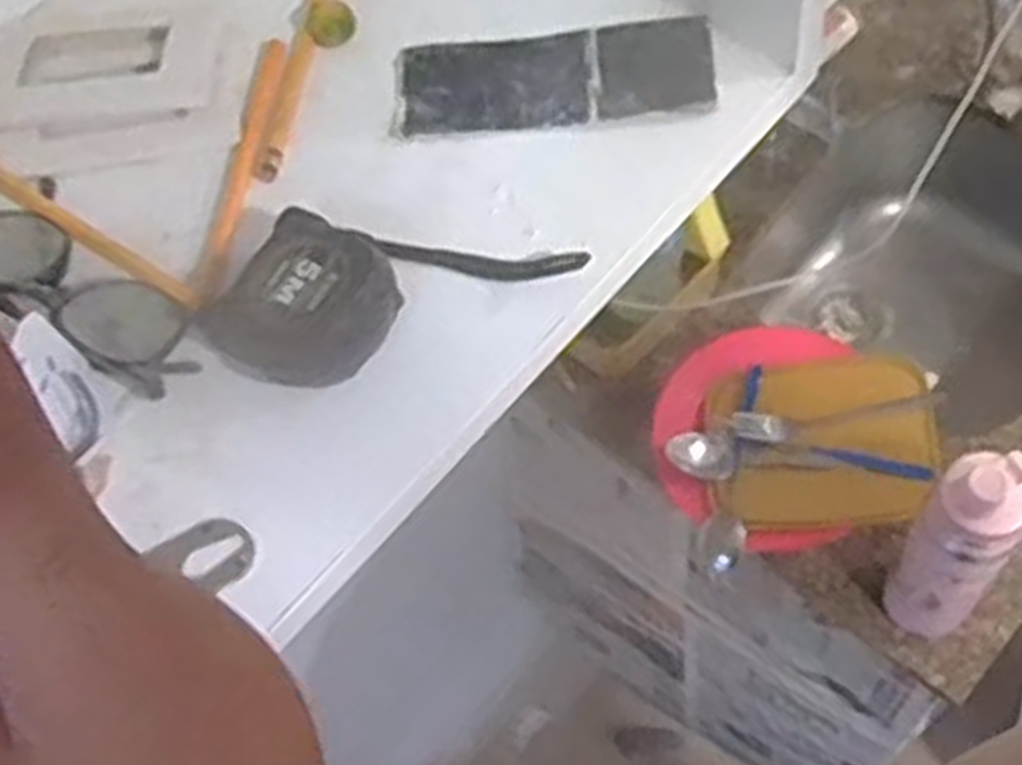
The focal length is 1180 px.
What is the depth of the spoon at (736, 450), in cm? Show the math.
Edges: (672, 463), (929, 467)
Actual size across the line of sight: about 22.3 cm
Size in the image = sqrt((929 - 672)^2 + (467 - 463)^2) = 257 px
Depth = focal length * actual size / size in the image = 1180 * 22.3 / 257 = 102.4 cm
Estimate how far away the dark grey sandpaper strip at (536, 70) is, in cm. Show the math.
Edges: (397, 98), (714, 62)
Actual size across the line of sight: about 15.0 cm
Size in the image = sqrt((714 - 397)^2 + (98 - 62)^2) = 319 px
Depth = focal length * actual size / size in the image = 1180 * 15.0 / 319 = 55.5 cm
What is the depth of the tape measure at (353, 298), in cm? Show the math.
Edges: (198, 328), (589, 256)
Actual size across the line of sight: about 16.9 cm
Size in the image = sqrt((589 - 198)^2 + (328 - 256)^2) = 398 px
Depth = focal length * actual size / size in the image = 1180 * 16.9 / 398 = 50.1 cm
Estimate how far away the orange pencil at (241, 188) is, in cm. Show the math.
Edges: (279, 39), (197, 307)
Actual size across the line of sight: about 13.0 cm
Size in the image = sqrt((279 - 197)^2 + (307 - 39)^2) = 280 px
Depth = focal length * actual size / size in the image = 1180 * 13.0 / 280 = 54.8 cm
